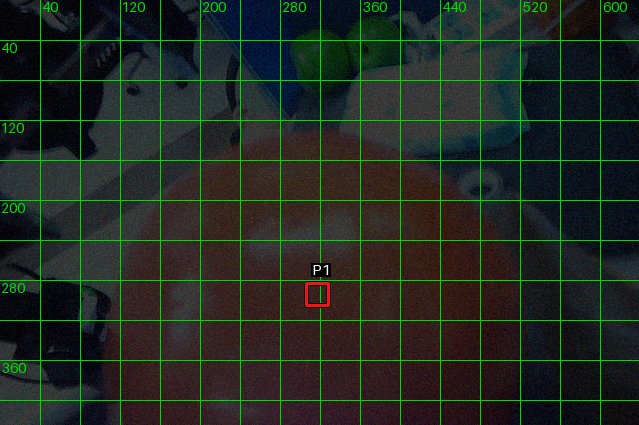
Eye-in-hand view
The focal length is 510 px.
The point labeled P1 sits seven centimetres from the camera.
